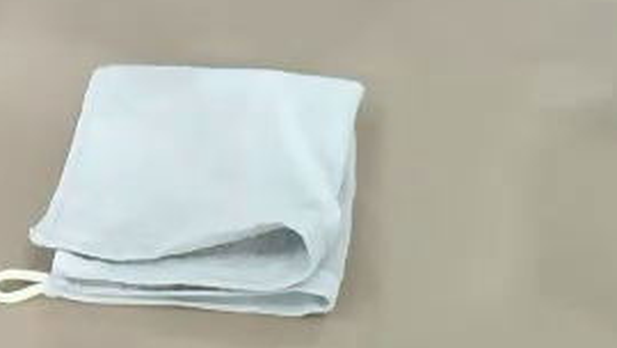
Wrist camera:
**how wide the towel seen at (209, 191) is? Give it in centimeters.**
19

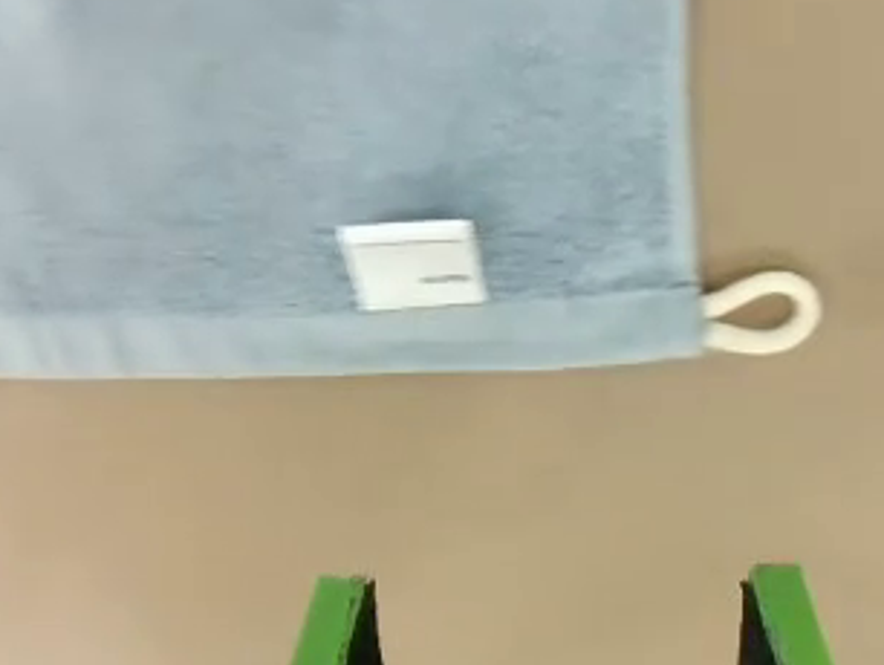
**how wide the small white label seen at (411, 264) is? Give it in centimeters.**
2

